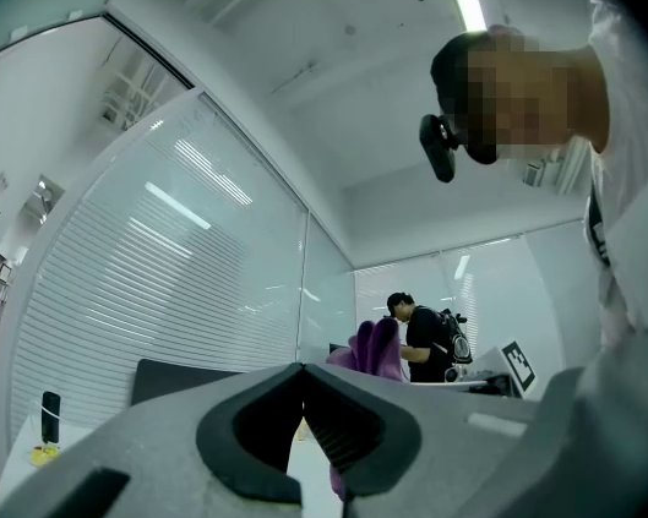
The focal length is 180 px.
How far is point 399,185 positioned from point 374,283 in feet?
5.49

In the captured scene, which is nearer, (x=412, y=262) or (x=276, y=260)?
(x=276, y=260)

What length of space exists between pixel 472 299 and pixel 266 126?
2734 mm

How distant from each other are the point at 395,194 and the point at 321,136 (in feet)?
4.61

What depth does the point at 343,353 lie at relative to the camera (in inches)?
6.34

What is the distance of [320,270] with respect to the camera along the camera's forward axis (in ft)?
5.51

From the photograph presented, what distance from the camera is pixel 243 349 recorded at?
748 mm

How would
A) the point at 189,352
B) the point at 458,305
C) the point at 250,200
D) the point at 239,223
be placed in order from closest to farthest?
the point at 189,352 < the point at 239,223 < the point at 250,200 < the point at 458,305

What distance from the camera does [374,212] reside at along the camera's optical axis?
9.371 ft

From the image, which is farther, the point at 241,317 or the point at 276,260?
the point at 276,260

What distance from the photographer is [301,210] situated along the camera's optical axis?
1681 millimetres

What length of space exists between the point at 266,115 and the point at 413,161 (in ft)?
7.32

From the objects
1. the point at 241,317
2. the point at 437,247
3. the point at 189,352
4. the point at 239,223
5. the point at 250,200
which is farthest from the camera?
the point at 437,247

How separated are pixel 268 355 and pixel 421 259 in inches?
86.81

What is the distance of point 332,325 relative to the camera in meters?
1.61

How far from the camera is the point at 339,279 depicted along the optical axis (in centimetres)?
205.9

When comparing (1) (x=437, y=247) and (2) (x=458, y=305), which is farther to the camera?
(1) (x=437, y=247)

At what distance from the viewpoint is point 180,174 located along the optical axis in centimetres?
66.6

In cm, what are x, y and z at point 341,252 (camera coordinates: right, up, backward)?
(21.7, 7.9, -234.3)

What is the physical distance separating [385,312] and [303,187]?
1.71 m

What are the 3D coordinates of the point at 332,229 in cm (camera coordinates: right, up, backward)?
(10.1, 34.2, -214.7)

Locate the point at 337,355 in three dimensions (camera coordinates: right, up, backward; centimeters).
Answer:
(1.5, -9.3, -16.4)

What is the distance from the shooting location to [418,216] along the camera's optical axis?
252.5 centimetres
